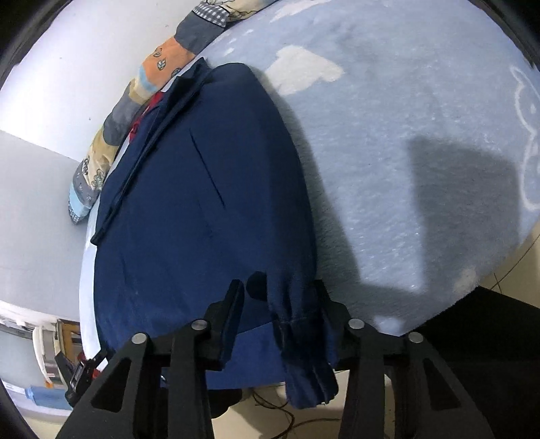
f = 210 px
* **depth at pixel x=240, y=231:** 14.2 centimetres
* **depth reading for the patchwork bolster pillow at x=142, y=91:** 48.7 centimetres
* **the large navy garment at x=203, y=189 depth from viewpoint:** 17.0 centimetres
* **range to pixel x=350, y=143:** 11.5 centimetres
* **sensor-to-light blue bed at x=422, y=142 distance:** 9.0 centimetres
